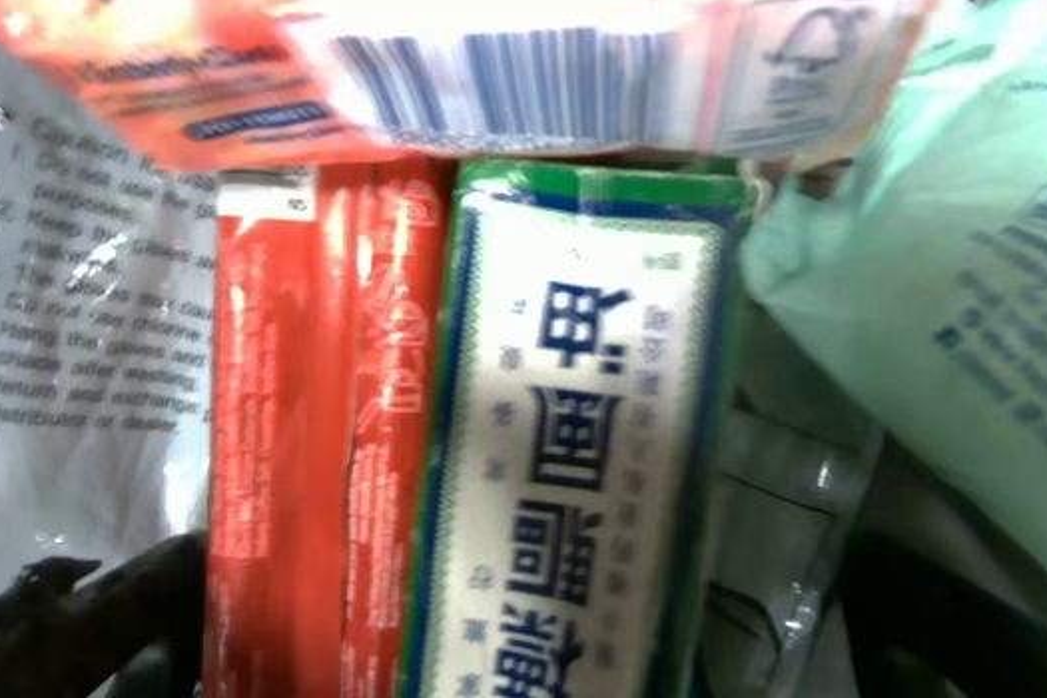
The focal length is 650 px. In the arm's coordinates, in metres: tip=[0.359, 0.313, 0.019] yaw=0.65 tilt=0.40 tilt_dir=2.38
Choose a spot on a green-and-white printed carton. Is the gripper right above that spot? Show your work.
Green-and-white printed carton: at (571, 439)
Where the gripper would land: (525, 569)
Offset right in the image: about 0.006 m
Offset up in the image: about 0.027 m
Image right, in the arm's axes = (cos(yaw), sin(yaw)) = (cos(0.65), sin(0.65)) = (0.796, 0.605)
Image up, in the arm's axes = (-sin(yaw), cos(yaw)) = (-0.605, 0.796)
Move = offset right * image right + offset up * image up = 0.006 * (0.796, 0.605) + 0.027 * (-0.605, 0.796) = (-0.012, 0.025) m
Target = tip + move = (0.359, 0.313) + (-0.012, 0.025) = (0.347, 0.338) m
Distance to move = sqrt((-0.012)^2 + 0.025^2) = 0.028 m
Lined up (within 0.02 m)? 0.028 >= 0.02, so no
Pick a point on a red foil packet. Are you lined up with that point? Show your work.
Red foil packet: at (310, 439)
Where the gripper would land: (525, 569)
Offset right in the image: about -0.024 m
Offset up in the image: about 0.023 m
Image right, in the arm's axes = (cos(yaw), sin(yaw)) = (cos(0.65), sin(0.65)) = (0.796, 0.605)
Image up, in the arm's axes = (-sin(yaw), cos(yaw)) = (-0.605, 0.796)
Move = offset right * image right + offset up * image up = -0.024 * (0.796, 0.605) + 0.023 * (-0.605, 0.796) = (-0.033, 0.004) m
Target = tip + move = (0.359, 0.313) + (-0.033, 0.004) = (0.326, 0.317) m
Distance to move = sqrt((-0.033)^2 + 0.004^2) = 0.033 m
Lined up (within 0.02 m)? 0.033 >= 0.02, so no
